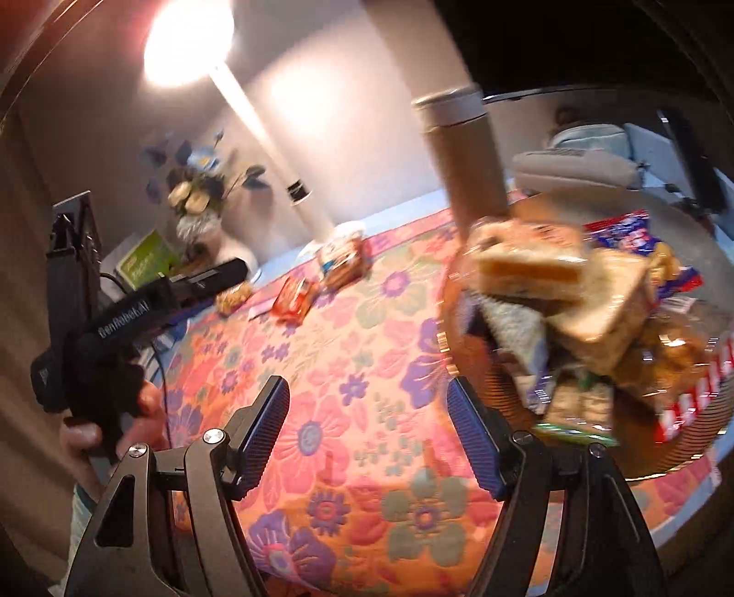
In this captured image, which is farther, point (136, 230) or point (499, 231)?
point (136, 230)

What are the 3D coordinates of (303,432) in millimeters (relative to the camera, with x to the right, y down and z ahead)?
(-61, 126, 260)

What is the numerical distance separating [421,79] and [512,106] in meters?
0.179

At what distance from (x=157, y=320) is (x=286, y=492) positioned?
0.196 m

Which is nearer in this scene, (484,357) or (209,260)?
(484,357)

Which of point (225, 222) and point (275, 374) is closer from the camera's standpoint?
point (275, 374)

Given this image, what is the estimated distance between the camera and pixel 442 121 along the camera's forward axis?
20.0 cm

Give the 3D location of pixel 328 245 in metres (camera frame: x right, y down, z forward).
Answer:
(-0.056, -0.095, 0.432)

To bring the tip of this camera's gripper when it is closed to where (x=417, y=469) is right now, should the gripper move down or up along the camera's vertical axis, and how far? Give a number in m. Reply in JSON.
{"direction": "down", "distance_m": 0.087}

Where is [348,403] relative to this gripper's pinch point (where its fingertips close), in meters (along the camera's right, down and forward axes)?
(-0.016, 0.057, 0.135)

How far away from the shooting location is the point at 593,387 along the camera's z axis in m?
0.135

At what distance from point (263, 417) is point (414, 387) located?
17.8cm

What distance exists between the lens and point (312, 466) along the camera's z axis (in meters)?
0.228

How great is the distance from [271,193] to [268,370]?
388 millimetres

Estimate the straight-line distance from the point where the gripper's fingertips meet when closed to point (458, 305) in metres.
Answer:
0.094

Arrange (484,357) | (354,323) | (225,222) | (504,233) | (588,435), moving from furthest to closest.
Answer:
1. (225,222)
2. (354,323)
3. (484,357)
4. (504,233)
5. (588,435)

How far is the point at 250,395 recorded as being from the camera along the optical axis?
337 millimetres

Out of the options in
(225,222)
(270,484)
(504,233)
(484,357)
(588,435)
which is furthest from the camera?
(225,222)

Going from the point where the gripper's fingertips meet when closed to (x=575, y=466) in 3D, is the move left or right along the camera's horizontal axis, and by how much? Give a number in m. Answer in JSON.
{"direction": "right", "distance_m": 0.060}

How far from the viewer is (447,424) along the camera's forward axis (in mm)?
202

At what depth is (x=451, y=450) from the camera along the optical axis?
0.610 ft

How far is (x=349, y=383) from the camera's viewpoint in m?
0.281

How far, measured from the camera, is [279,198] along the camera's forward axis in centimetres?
55.9

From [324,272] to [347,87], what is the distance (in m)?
0.344

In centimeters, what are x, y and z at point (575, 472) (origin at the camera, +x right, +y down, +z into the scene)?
(6.0, 4.7, 5.3)

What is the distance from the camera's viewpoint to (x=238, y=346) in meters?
0.434

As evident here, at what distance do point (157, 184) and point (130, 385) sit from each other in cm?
58.0
